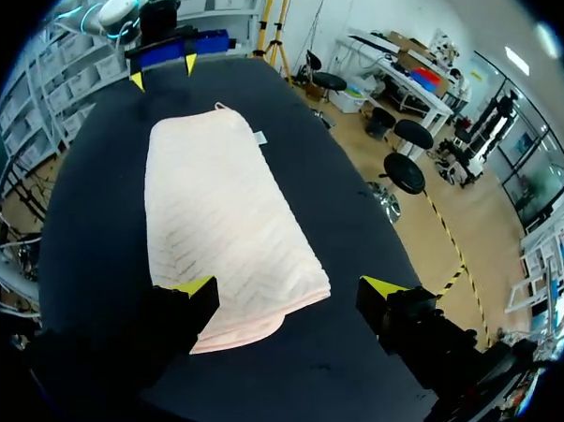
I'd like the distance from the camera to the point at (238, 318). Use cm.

17.1

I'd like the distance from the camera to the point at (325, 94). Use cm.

176.1

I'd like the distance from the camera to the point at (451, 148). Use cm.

161.5

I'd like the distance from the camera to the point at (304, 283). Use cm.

20.7

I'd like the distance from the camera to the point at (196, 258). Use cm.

20.0

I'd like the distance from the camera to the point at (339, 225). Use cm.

27.8

